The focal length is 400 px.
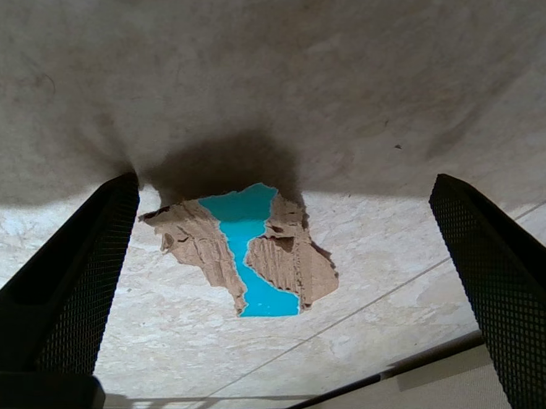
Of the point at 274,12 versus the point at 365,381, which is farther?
the point at 365,381

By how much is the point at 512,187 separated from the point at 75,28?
6.17 inches

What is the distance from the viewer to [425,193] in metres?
0.15

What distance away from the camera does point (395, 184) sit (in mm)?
148

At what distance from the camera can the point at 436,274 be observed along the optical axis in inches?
8.70

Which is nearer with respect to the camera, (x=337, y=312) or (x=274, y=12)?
(x=274, y=12)

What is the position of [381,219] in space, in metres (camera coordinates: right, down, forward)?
(0.044, 0.006, 0.167)

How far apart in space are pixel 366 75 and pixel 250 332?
0.21 m

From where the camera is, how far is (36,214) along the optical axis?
0.14m

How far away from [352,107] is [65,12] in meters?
0.07

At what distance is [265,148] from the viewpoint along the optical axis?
12.4 cm

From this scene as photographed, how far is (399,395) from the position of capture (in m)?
0.39

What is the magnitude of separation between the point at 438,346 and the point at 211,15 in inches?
13.59

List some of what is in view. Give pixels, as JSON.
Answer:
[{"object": "scrap", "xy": [243, 250]}]

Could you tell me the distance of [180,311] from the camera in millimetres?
227

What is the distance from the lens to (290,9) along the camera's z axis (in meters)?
0.09

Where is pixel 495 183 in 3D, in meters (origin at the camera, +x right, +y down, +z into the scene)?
(0.083, -0.008, 0.155)

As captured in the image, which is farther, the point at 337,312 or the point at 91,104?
the point at 337,312
